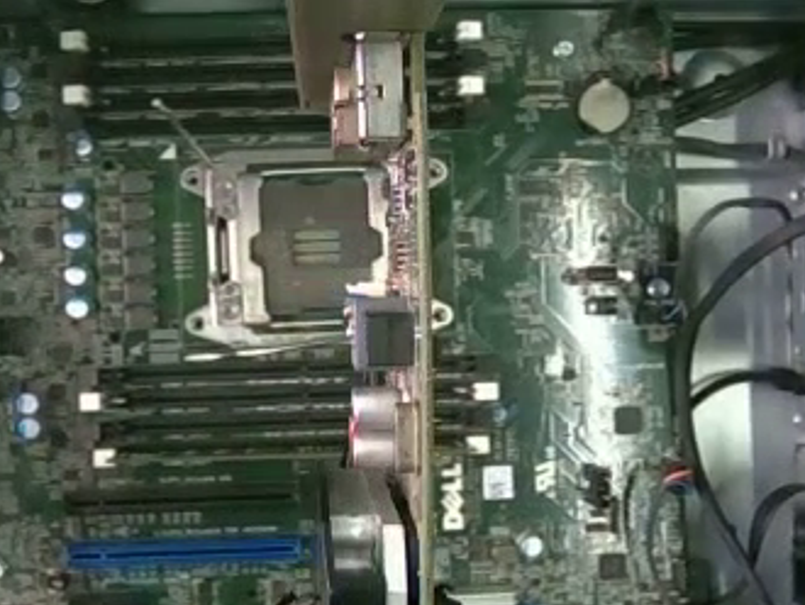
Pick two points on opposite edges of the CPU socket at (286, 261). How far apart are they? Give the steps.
True span: about 7.3 cm
Endpoints: (283, 149), (289, 340)
Span in the image = sqrt((289 - 283)^2 + (340 - 149)^2) = 191 px
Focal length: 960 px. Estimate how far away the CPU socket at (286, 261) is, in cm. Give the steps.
Distance from the camera = focal length * true span / span in the image = 960 * 7.3 / 191 = 36.7 cm
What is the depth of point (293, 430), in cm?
37.4
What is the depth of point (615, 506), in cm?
38.1
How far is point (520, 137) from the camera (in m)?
0.38
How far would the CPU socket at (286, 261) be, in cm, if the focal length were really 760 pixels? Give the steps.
Distance from the camera = focal length * true span / span in the image = 760 * 7.3 / 191 = 29.0 cm
